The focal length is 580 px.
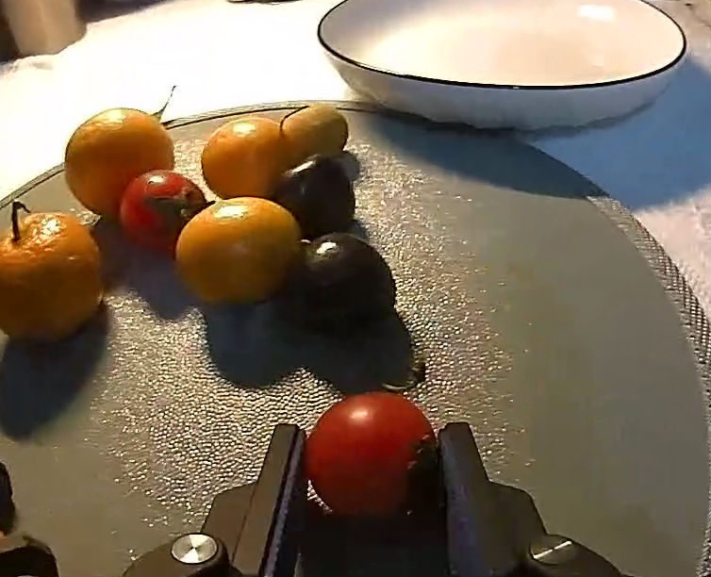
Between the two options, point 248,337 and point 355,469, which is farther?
point 248,337

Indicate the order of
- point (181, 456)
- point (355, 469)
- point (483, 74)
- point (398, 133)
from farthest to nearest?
point (483, 74), point (398, 133), point (181, 456), point (355, 469)

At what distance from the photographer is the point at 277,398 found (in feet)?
0.491

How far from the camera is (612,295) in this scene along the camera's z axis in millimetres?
157

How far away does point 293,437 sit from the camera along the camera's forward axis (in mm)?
114

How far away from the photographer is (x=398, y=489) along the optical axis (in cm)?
10.8

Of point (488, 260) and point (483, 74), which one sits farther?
point (483, 74)

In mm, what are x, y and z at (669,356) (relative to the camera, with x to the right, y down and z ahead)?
(84, 18, 139)

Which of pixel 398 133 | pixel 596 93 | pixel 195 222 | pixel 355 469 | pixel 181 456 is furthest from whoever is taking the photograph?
pixel 398 133

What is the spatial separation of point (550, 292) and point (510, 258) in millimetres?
18

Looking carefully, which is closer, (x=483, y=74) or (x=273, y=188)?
(x=273, y=188)

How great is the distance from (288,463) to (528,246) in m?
0.109

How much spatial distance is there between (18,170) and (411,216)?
21.7 centimetres

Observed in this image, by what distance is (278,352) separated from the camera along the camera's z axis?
16.1 centimetres

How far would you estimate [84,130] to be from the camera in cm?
19.4

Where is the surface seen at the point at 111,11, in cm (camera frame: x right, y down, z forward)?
(-22.5, -25.3, 45.7)

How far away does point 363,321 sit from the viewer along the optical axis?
0.156 meters

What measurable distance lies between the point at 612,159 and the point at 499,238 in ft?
0.227

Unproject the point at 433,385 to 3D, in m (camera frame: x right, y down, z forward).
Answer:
(0.020, 0.025, 0.146)

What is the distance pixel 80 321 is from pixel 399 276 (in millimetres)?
102

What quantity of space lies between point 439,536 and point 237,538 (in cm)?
5.2

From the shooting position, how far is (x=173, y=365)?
0.162m

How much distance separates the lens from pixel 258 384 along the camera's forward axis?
6.05 inches
